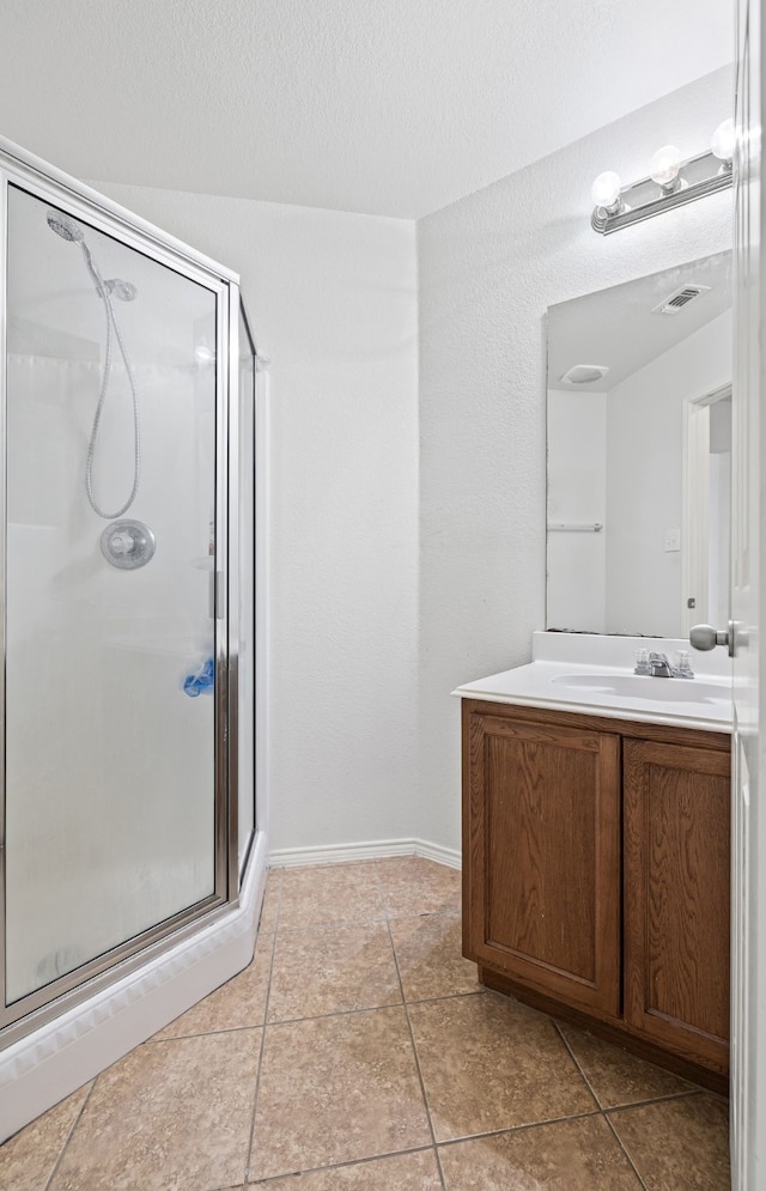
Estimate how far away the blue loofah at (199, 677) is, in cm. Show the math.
Endpoints: (208, 658), (208, 695)
True span ≈ 10.6 cm
Span in the image = 695 - 658 = 37 px
Focal length ≈ 600 px
Depth = focal length · true span / span in the image = 600 · 10.6 / 37 = 171.9 cm
